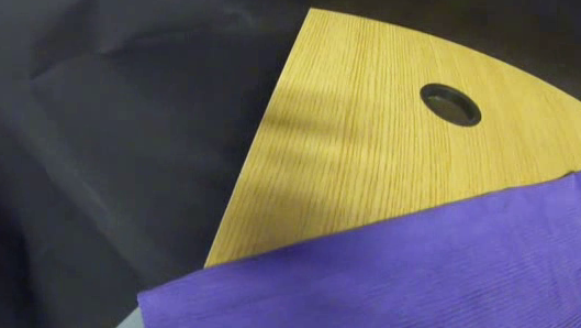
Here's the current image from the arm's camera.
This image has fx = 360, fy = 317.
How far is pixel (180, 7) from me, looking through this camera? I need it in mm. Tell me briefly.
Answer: Maybe 376mm.
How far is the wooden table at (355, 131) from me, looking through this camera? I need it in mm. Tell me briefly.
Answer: Maybe 272mm.
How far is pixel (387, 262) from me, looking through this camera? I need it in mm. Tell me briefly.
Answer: Maybe 196mm.
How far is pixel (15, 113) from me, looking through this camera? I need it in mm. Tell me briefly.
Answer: Maybe 373mm.
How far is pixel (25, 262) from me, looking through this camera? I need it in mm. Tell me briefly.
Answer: Maybe 452mm.
